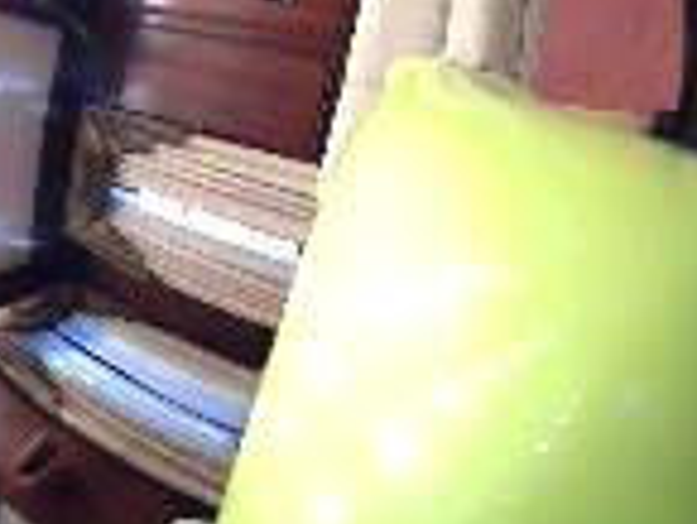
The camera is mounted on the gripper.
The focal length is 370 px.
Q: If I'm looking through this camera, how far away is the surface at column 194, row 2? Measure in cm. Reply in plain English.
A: Relative to the camera, the surface at column 194, row 2 sits at a depth of 261.7 cm.
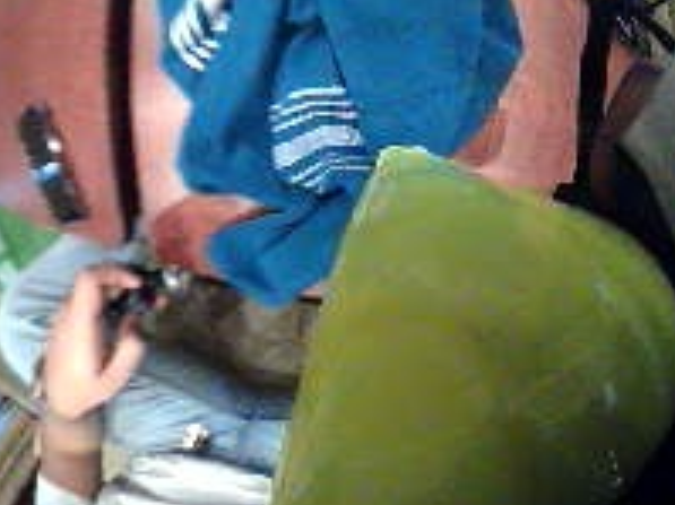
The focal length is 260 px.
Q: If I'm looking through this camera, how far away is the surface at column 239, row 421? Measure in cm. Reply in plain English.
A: Relative to the camera, the surface at column 239, row 421 sits at a depth of 41.6 cm.
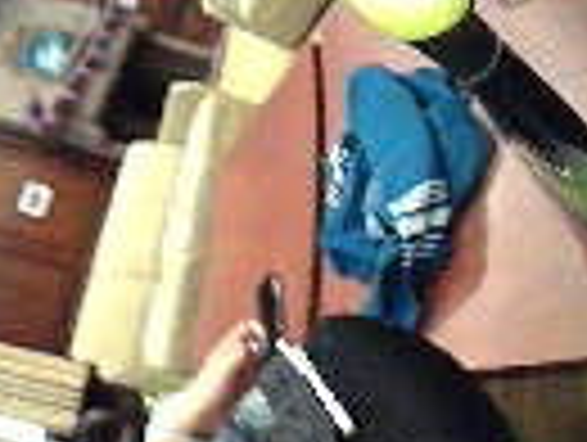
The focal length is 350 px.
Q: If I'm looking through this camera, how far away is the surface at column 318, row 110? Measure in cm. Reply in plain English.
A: Relative to the camera, the surface at column 318, row 110 sits at a depth of 73.5 cm.
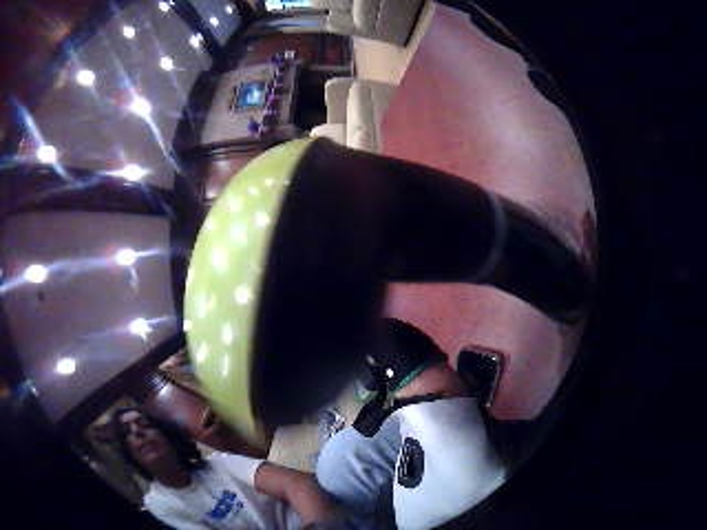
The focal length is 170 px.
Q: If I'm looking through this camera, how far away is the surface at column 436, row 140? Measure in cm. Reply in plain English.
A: Relative to the camera, the surface at column 436, row 140 sits at a depth of 24.2 cm.
